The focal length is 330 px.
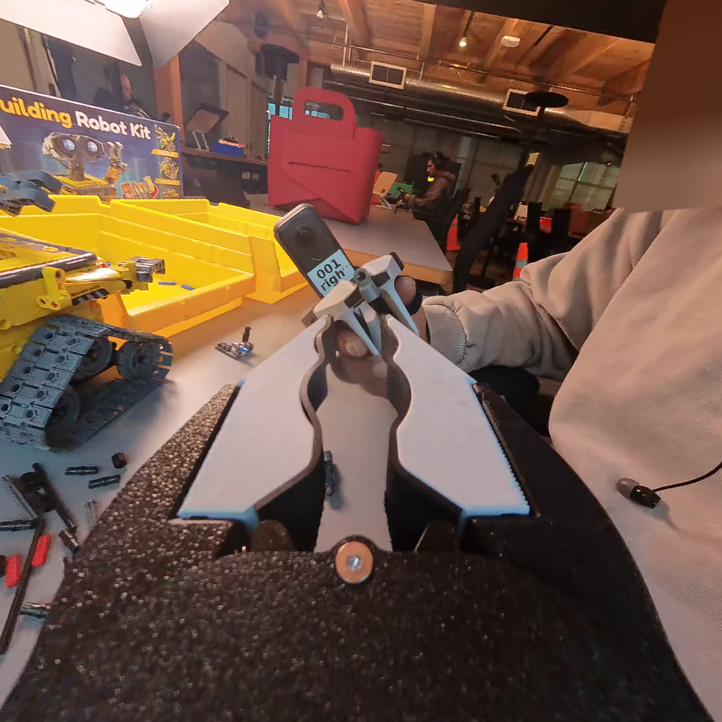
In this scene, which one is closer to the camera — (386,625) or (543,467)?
(386,625)

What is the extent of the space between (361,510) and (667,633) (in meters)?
0.168

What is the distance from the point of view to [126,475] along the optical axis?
22.5cm

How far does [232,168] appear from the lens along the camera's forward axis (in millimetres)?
3480

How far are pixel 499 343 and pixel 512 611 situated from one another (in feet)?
1.232

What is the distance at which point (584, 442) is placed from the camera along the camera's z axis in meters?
0.254

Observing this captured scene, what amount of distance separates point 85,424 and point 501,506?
0.974 ft

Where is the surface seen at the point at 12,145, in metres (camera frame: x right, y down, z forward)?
(-0.473, -0.293, 0.445)

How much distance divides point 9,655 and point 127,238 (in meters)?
0.537

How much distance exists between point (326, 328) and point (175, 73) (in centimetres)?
436.7

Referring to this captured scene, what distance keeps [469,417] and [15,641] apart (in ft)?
0.712

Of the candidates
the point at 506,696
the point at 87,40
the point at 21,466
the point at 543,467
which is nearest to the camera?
the point at 506,696

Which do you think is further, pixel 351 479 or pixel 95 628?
pixel 351 479

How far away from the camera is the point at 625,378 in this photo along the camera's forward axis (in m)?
0.242

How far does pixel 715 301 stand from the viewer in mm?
203

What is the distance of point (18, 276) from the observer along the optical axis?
0.200 m

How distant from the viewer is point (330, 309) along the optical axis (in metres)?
0.194

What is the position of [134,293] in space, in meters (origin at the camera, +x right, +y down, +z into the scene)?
(-0.317, -0.095, 0.463)

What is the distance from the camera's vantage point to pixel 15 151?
0.450 m

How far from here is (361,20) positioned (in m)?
4.489

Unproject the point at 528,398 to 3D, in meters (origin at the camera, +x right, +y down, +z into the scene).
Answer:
(0.212, 0.047, 0.412)

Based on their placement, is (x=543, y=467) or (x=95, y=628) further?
(x=543, y=467)

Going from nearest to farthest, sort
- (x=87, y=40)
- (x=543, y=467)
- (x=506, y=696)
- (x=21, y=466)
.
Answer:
(x=506, y=696)
(x=543, y=467)
(x=21, y=466)
(x=87, y=40)
